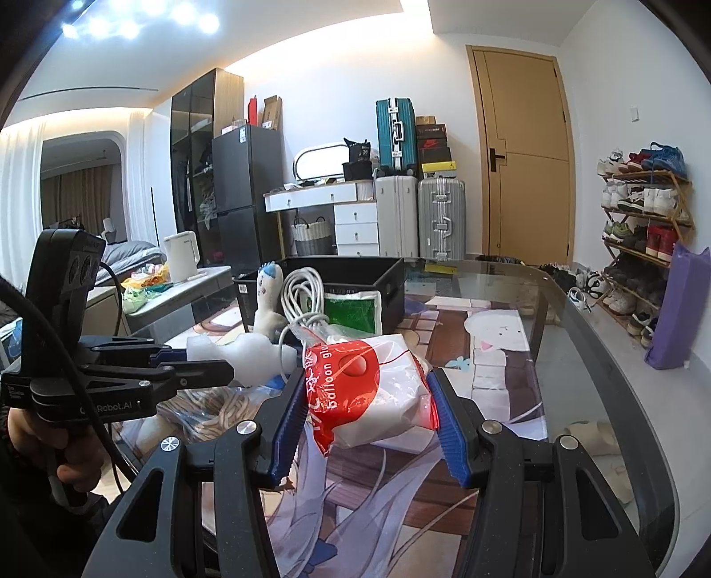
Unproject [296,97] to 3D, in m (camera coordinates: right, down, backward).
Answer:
(-0.729, -2.106, -2.059)

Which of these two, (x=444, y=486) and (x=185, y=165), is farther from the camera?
(x=185, y=165)

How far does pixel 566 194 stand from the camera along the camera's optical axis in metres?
1.85

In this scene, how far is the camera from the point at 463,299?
0.39 meters

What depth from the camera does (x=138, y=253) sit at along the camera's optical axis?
148.9 cm

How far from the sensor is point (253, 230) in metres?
2.21

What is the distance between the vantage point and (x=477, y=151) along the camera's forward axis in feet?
6.39

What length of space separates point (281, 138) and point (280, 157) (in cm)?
22.2

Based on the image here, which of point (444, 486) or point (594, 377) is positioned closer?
point (444, 486)

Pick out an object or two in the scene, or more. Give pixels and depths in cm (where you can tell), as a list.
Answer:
- rope bag (213,409)
- red-and-white bag (369,391): 10.4 cm

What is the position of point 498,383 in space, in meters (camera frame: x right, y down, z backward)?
(0.112, 0.065, -0.210)

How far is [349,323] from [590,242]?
2.45 meters

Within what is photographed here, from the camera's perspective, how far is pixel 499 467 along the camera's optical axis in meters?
0.06

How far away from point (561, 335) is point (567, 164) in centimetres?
251.9

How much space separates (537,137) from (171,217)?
3.91 m

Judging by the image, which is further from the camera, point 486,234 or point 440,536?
point 486,234

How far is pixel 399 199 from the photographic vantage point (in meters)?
1.85

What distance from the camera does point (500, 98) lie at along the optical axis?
5.464ft
